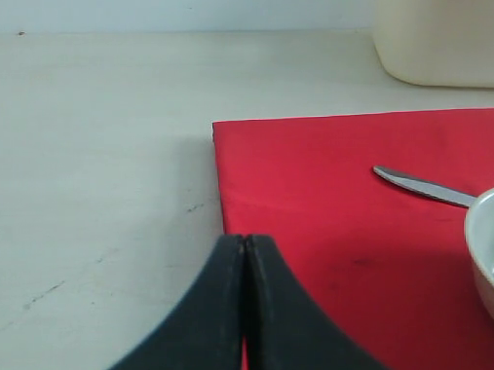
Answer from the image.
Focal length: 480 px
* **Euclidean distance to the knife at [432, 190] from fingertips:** 11.1 in.
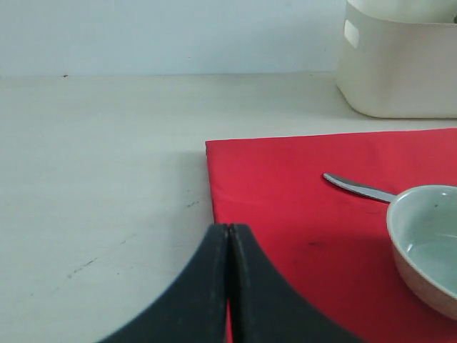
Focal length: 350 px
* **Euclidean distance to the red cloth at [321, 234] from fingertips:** 8.9 in.
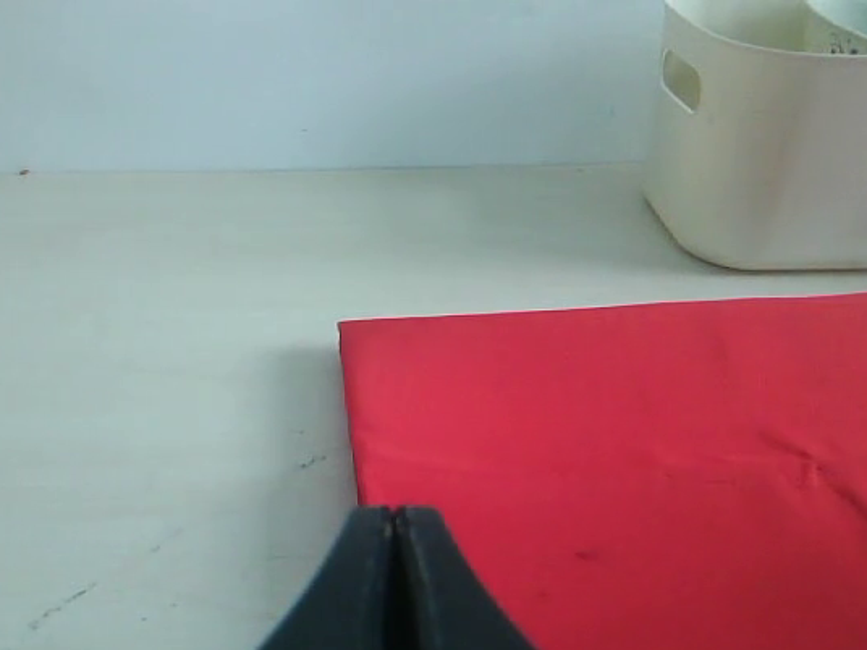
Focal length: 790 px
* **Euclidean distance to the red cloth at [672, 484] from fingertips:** 10.1 in.
